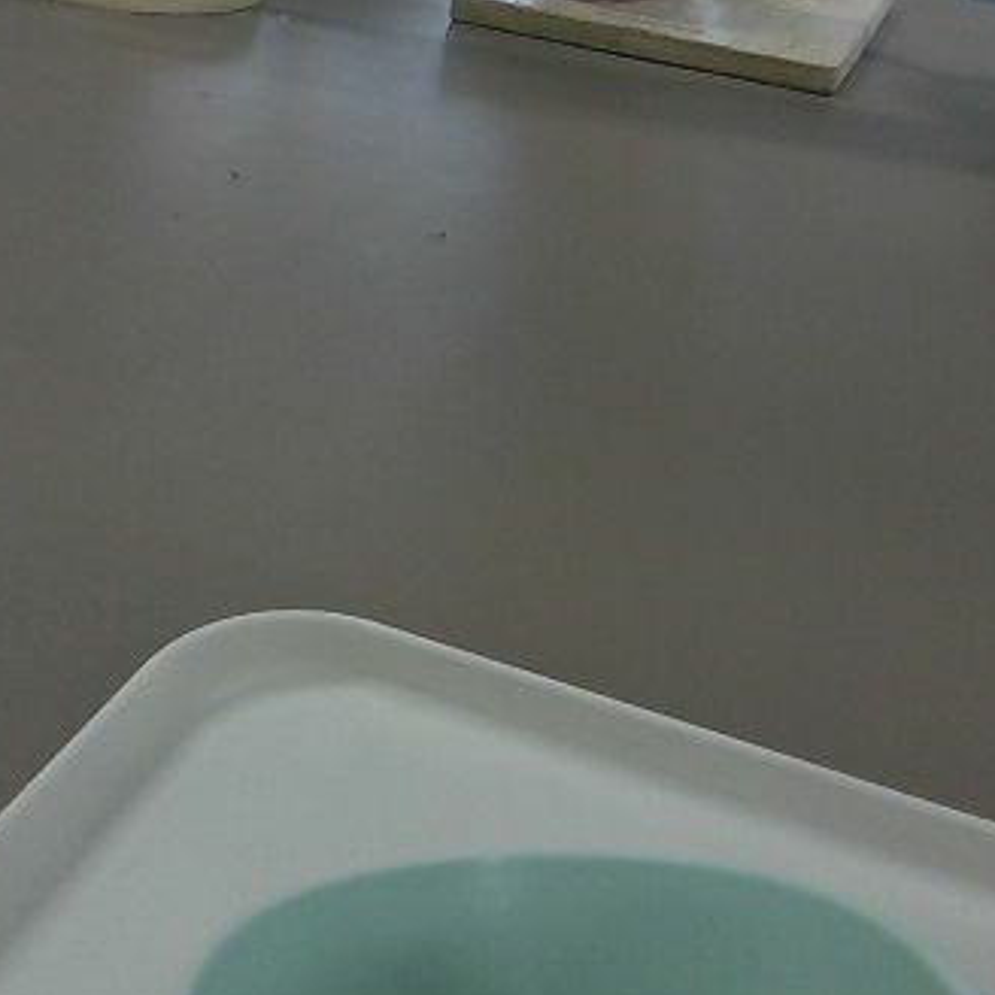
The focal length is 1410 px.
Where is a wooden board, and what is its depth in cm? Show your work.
Position in the image: (799, 40)
Opposite edges: (467, 22), (867, 37)
Apparent span = √((867 - 467)² + (37 - 22)²) = 400 px
True span ≈ 24.6 cm
Depth = focal length · true span / apparent span = 1410 · 24.6 / 400 = 86.7 cm
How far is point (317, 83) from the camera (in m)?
0.693
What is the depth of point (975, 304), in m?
0.524
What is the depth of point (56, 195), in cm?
51.9
